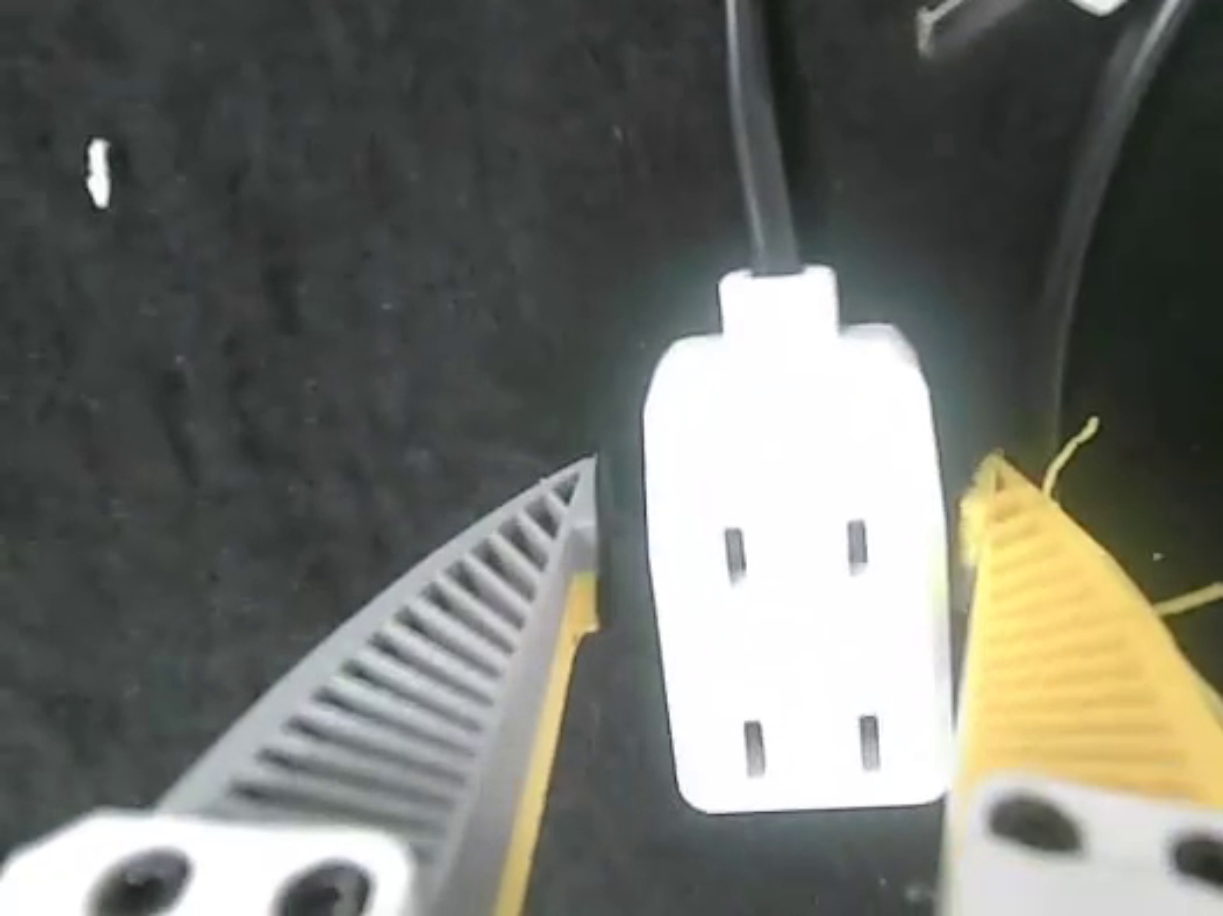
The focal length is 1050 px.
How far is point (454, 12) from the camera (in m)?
0.111
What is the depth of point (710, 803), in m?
0.112
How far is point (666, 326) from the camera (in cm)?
12.0
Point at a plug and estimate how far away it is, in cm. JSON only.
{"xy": [794, 461], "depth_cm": 10.0}
